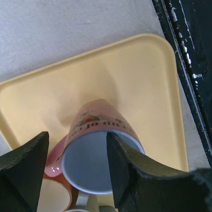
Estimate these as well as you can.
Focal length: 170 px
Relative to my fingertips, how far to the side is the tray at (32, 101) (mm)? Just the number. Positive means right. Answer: -59
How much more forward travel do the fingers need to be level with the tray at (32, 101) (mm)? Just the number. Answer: 67
